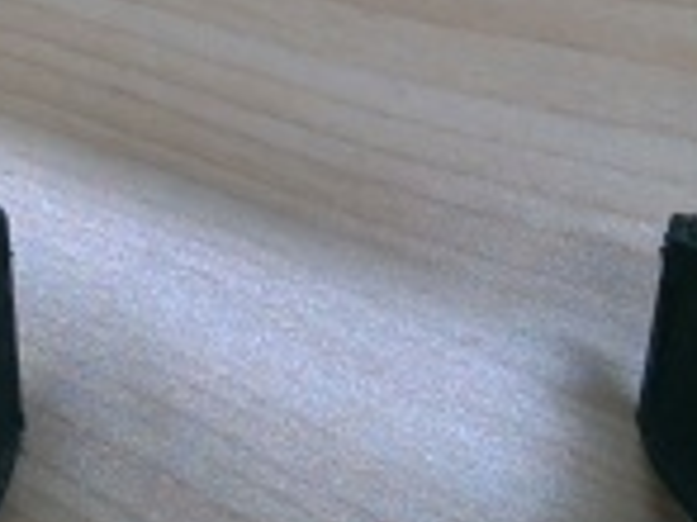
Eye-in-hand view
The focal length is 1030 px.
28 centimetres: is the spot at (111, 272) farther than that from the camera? No.
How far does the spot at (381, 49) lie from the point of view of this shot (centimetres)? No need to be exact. About 13 centimetres.
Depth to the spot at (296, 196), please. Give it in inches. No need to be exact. About 5 inches.
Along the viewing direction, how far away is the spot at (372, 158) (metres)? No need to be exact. About 0.12 metres.
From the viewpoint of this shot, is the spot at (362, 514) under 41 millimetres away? No.
